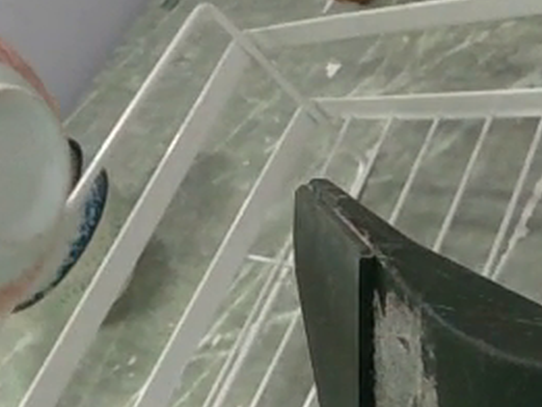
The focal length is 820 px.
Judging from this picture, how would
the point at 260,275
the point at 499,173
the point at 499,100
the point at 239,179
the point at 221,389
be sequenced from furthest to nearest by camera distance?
1. the point at 239,179
2. the point at 260,275
3. the point at 221,389
4. the point at 499,173
5. the point at 499,100

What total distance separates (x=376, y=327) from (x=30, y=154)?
0.165m

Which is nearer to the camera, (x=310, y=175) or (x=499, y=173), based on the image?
(x=499, y=173)

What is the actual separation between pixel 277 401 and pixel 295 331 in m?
0.037

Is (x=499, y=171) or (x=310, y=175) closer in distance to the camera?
(x=499, y=171)

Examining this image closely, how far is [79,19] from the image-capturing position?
79.2 centimetres

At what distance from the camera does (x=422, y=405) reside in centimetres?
8.0

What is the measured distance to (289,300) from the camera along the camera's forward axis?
0.444 meters

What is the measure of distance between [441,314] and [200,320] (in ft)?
1.045

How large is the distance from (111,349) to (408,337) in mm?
456

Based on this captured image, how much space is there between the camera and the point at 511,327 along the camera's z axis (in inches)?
3.25

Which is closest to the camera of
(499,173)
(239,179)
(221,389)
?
(499,173)

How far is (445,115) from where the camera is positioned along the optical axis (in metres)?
0.383

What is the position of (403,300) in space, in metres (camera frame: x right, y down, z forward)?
(0.014, 0.010, 0.090)

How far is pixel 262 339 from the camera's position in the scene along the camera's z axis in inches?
17.34

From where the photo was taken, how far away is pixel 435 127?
1.436 ft

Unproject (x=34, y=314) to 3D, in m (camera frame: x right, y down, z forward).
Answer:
(-0.175, 0.082, 0.600)

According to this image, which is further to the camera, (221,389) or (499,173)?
(221,389)

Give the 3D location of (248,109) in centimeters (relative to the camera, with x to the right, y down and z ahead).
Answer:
(-1.7, -6.6, 56.9)

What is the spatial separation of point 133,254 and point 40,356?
23.3cm

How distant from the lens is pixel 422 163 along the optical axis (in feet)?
1.432

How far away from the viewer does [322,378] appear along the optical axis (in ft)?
0.421
